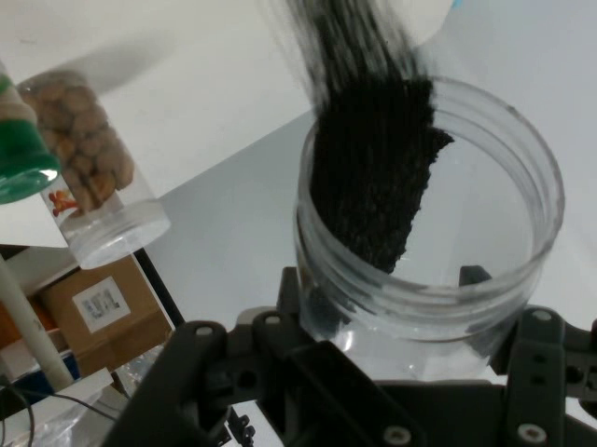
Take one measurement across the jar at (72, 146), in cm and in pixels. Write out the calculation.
Physical span ~ 13.0 cm
Edges: (35, 77), (129, 253)
Apparent span = sqrt((129 - 35)**2 + (253 - 77)**2) = 200 px
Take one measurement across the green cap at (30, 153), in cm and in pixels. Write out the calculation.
Physical span ~ 3.3 cm
Edges: (30, 122), (30, 195)
Apparent span = 195 - 122 = 73 px
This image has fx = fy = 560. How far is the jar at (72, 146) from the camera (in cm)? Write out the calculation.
Depth = focal length * physical span / apparent span = 560 * 13.0 / 200 = 36.4 cm
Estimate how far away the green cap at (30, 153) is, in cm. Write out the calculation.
Depth = focal length * physical span / apparent span = 560 * 3.3 / 73 = 25.3 cm
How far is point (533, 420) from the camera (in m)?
0.098
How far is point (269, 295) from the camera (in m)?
1.058
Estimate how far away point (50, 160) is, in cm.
25.1
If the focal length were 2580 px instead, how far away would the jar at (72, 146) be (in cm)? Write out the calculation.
Depth = focal length * physical span / apparent span = 2580 * 13.0 / 200 = 167.7 cm
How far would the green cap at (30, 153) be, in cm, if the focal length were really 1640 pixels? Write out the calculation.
Depth = focal length * physical span / apparent span = 1640 * 3.3 / 73 = 74.1 cm
